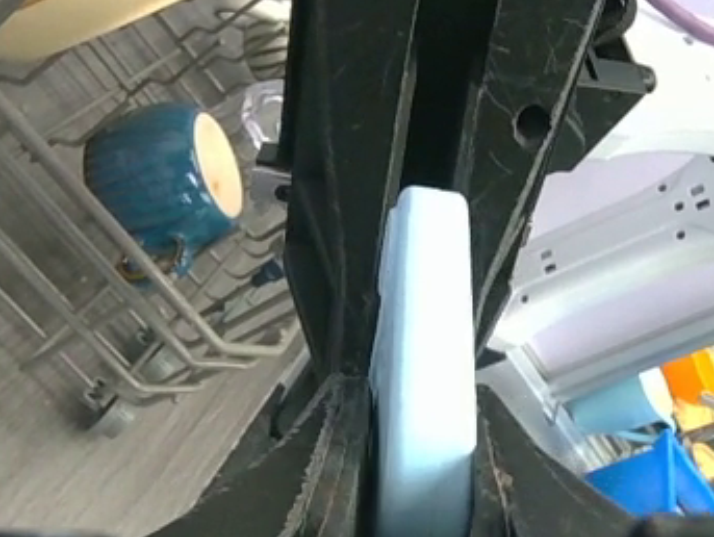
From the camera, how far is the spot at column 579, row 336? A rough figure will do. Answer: 915 millimetres
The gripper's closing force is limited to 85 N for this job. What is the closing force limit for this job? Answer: 85 N
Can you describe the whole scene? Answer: A black gripper fills the middle of the view, with a smooth pale blue-white object between its jaws. To the left, a dark blue mug lies in a metal wire rack above a grey wood-look surface. To the right are white panels with small holes, and light blue, orange and bright blue items sit in the lower right corner.
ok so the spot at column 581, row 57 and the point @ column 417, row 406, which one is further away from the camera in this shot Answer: the spot at column 581, row 57
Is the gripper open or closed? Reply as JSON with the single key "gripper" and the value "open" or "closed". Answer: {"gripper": "closed"}
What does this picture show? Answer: A black gripper is around a smooth, pale blue-white object, with a metal wire rack holding a dark blue mug off to the left.
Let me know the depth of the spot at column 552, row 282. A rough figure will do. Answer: 531 millimetres
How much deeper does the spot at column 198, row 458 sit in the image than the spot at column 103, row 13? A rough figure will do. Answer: 130 millimetres
